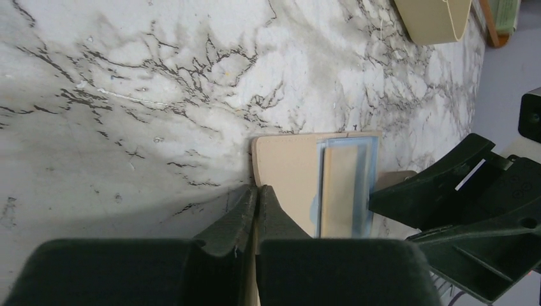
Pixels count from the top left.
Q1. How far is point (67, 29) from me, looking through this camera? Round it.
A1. Roughly 9 cm.

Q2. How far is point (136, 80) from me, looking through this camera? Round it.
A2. Roughly 10 cm.

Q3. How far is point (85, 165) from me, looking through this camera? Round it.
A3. Roughly 9 cm.

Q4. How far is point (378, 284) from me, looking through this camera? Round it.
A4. Roughly 3 cm.

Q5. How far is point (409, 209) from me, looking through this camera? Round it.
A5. Roughly 24 cm.

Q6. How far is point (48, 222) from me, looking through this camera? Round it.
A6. Roughly 9 cm.

